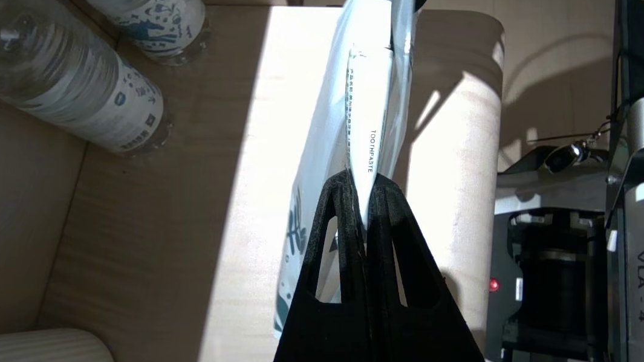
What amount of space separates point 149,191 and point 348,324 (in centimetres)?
30.4

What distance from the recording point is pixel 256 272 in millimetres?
305

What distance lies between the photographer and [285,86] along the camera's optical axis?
13.51 inches

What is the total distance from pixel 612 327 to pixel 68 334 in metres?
0.479

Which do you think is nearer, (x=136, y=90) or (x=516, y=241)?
(x=136, y=90)

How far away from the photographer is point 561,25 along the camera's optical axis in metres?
1.136

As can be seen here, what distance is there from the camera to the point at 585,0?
1.142 meters

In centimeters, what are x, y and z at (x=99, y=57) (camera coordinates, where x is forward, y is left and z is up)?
(26.2, 14.7, 8.2)

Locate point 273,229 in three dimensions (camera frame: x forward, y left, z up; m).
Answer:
(0.312, 0.039, -0.039)

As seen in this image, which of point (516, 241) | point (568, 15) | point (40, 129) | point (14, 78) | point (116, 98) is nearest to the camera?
point (14, 78)

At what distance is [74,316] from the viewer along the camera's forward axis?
1.053 ft

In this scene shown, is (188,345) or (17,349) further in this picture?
(188,345)

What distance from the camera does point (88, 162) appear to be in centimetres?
35.9

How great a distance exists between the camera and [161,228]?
1.079ft

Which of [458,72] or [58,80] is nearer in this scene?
[58,80]

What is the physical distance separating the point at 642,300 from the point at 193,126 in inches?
16.60

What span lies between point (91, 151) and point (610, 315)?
1.720 feet

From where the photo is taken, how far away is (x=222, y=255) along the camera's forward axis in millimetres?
313

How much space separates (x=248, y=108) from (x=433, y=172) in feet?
0.542

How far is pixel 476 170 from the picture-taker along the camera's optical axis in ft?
0.987

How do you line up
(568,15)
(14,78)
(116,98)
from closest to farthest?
(14,78)
(116,98)
(568,15)

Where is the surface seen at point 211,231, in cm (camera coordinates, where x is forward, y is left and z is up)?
(32.0, 9.0, -4.1)

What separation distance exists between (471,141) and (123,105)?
262mm
